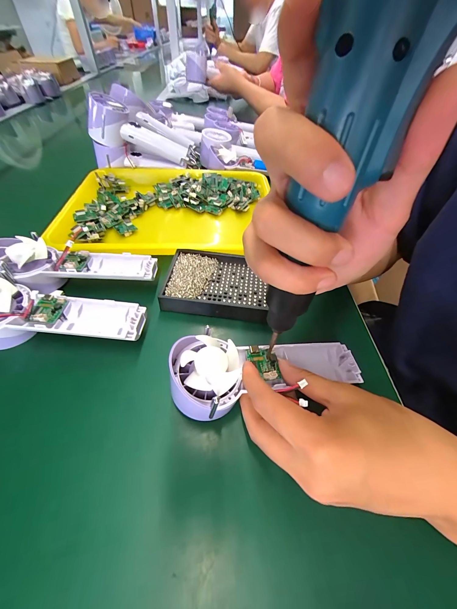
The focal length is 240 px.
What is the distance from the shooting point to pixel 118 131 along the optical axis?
416mm

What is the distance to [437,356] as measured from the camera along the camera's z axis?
0.24 m

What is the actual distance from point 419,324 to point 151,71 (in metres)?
1.84

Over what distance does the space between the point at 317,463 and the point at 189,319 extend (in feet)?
0.61

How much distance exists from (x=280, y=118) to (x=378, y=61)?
0.117ft

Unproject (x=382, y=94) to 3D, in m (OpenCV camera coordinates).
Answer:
(0.056, -0.077, 0.088)

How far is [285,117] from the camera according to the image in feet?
0.31

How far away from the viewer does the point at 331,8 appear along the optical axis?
0.08 meters

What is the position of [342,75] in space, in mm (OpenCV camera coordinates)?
(43, -87, 91)

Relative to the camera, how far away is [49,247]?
0.29 metres

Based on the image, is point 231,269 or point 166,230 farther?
point 166,230

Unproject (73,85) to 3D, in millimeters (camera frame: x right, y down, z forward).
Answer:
(-619, -875, 950)

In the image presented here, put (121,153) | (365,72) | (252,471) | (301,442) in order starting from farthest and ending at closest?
(121,153)
(252,471)
(301,442)
(365,72)

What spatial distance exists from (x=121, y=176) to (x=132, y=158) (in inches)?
1.62

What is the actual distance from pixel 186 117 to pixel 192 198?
1.350 ft

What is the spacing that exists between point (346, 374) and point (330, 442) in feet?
0.39

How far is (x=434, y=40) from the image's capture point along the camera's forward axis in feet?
0.26

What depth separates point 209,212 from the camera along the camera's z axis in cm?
41.0

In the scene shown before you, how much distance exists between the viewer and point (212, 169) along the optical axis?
46.2 cm

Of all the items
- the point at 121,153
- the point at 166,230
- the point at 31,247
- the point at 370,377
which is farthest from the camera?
the point at 121,153

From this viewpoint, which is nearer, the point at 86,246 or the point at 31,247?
the point at 31,247

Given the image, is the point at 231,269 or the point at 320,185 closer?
the point at 320,185

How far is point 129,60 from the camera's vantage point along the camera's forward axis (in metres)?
1.42
